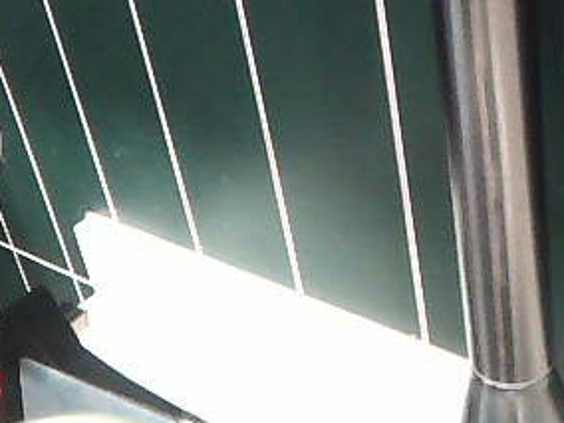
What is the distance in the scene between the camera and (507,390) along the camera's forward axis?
0.856 ft

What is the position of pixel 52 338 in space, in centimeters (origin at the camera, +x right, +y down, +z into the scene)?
(-7.8, 4.3, 31.2)

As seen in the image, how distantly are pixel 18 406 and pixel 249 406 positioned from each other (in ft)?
0.648

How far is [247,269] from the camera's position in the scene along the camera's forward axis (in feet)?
1.521

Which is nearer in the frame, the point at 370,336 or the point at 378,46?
the point at 378,46

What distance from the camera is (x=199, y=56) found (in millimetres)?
406

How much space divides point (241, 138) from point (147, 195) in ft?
0.344

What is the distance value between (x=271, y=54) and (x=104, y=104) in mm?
146

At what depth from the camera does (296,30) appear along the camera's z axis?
35.7cm

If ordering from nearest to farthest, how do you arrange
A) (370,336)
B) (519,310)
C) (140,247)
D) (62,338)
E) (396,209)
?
(519,310) < (62,338) < (396,209) < (370,336) < (140,247)

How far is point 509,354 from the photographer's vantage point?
25.5cm

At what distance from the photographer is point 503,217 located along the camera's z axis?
231 millimetres

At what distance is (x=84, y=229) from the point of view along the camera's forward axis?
557mm

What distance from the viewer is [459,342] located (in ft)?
1.245

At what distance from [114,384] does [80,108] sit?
248 millimetres

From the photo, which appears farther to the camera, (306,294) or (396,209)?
(306,294)

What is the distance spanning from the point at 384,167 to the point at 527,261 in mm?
128

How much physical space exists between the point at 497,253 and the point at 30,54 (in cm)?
35.6

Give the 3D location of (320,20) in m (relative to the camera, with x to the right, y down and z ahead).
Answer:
(0.015, -0.074, 0.346)

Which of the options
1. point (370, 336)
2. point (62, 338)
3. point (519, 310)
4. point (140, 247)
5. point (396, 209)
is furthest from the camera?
point (140, 247)

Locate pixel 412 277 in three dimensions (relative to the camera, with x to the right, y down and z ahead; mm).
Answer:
(55, 28, 380)

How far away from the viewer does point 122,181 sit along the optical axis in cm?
51.3

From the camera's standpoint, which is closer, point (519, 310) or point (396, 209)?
point (519, 310)
